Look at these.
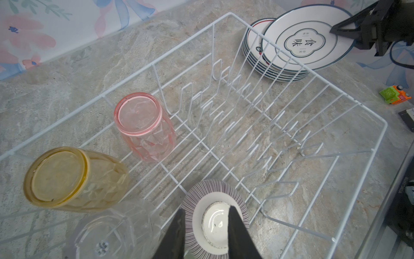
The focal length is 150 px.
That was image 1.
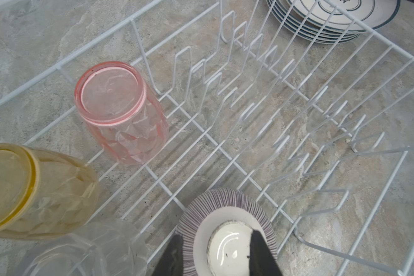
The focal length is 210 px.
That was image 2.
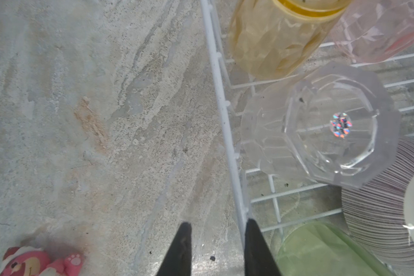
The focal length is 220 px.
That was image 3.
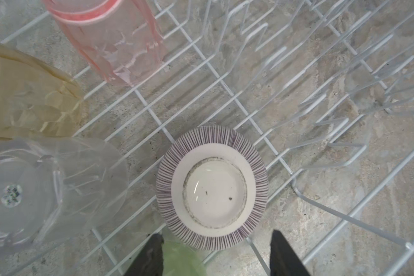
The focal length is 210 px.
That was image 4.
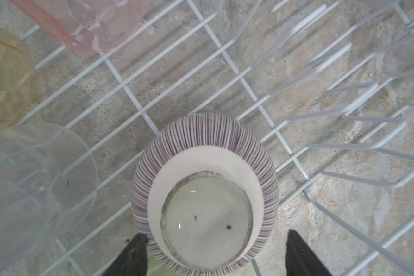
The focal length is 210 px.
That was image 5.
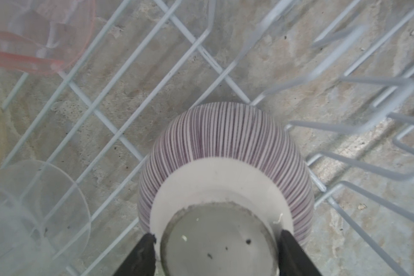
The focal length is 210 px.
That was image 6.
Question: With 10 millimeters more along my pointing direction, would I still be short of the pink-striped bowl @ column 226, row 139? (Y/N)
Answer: Y.

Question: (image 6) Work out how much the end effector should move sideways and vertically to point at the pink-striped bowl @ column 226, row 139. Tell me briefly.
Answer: Jog 8 millimeters right and 32 millimeters up.

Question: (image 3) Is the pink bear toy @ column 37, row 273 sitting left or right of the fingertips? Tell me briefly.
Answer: Left, judging by the image.

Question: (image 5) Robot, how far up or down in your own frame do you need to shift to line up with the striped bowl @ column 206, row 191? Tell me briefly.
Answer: 6 millimeters up.

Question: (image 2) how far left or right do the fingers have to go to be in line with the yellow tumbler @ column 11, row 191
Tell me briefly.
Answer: About 148 millimeters left, I think.

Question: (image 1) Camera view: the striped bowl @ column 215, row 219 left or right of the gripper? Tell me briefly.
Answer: Going by the photo, right.

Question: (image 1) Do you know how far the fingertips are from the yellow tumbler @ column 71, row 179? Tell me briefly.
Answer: I'd put it at 160 millimeters.

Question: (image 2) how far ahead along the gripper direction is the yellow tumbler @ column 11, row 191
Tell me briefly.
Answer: I'd say 61 millimeters.

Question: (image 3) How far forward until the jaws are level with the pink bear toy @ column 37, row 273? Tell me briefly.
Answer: I'd say 43 millimeters.

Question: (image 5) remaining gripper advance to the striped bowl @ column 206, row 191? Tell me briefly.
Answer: About 25 millimeters, forward only.

